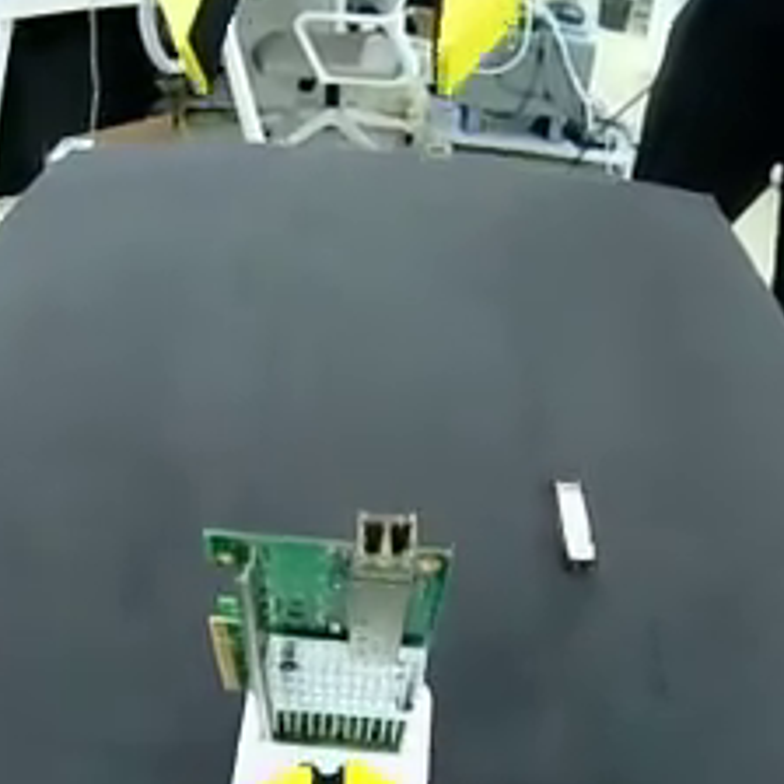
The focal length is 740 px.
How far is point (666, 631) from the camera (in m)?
0.34
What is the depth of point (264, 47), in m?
2.13
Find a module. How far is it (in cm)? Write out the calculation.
Position in the image: (320, 631)
Edges: (211, 633), (432, 633)
Size in the image = 432 - 211 = 221 px
Real size ≈ 6.8 cm
Depth = focal length * real size / size in the image = 740 * 6.8 / 221 = 22.8 cm
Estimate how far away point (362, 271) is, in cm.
52.0
